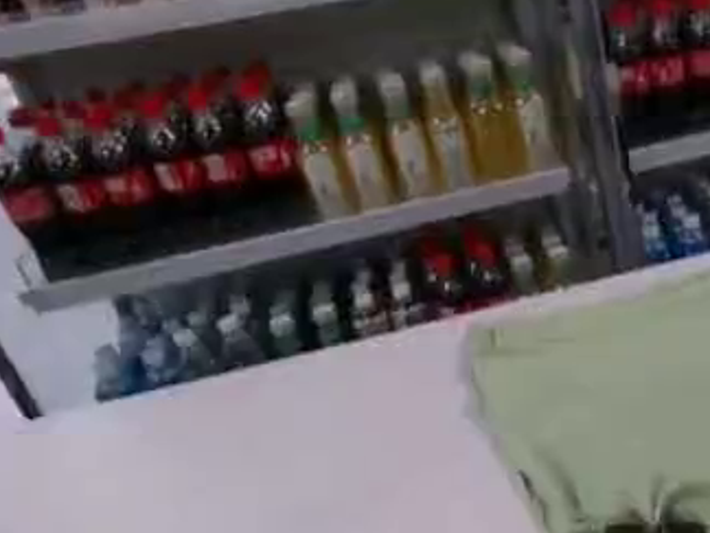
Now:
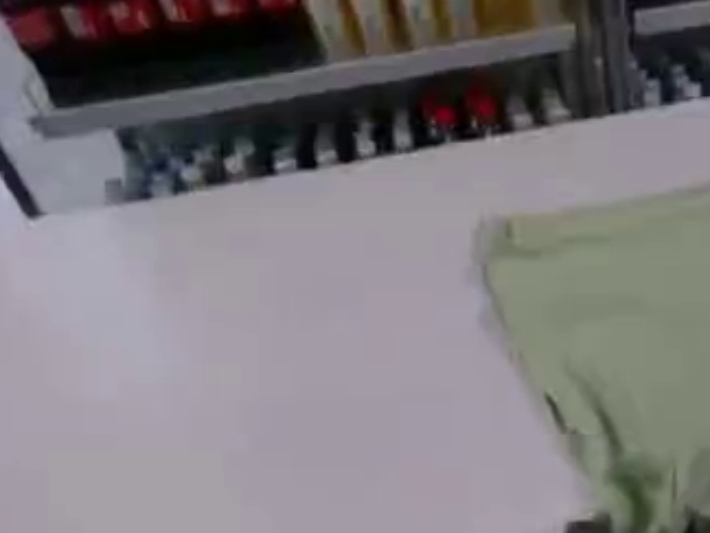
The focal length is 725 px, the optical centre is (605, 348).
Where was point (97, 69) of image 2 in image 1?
[92, 240]
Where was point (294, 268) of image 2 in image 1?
[278, 480]
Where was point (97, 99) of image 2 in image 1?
[92, 271]
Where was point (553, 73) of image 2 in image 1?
[551, 214]
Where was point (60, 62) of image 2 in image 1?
[55, 237]
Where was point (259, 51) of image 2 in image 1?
[255, 213]
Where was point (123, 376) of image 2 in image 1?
out of view
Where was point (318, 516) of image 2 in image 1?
out of view
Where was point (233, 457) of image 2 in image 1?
out of view
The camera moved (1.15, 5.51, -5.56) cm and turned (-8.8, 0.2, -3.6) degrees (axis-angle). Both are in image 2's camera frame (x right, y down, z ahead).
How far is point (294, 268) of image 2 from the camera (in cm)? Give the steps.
In image 1: (278, 480)
Lens distortion: small
Corrected for the turn = (278, 480) rotated by (8.8, -0.2, 3.6) degrees = (275, 347)
Disparity in y = 347 - 268 = 79 px
Pixels from centre = 347 - 348 = -1 px
Depth = (focal length * move down - pixels from centre * move ahead) / disparity = (725 * 5.51 - (-1) * (-5.56)) / 79 = (3994.75 - 5.56) / 79 = 3989.19 / 79 = 50.5 cm
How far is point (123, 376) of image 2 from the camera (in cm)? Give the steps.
In image 1: out of view, so can't triangulate
Depth by eye: about 41.9 cm
